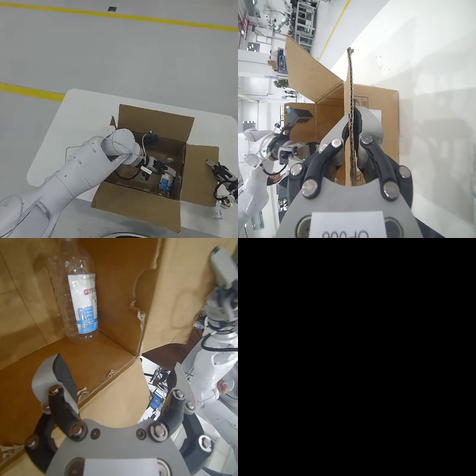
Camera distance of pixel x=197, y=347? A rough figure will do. It's about 70 cm away.
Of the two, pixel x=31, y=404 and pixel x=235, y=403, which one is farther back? Pixel x=235, y=403.
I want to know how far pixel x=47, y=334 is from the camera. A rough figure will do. Close to 21 cm.
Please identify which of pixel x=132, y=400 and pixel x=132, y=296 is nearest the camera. Pixel x=132, y=296.
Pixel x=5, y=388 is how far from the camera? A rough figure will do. Approximately 16 cm.
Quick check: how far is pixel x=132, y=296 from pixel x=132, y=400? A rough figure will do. roughly 19 cm
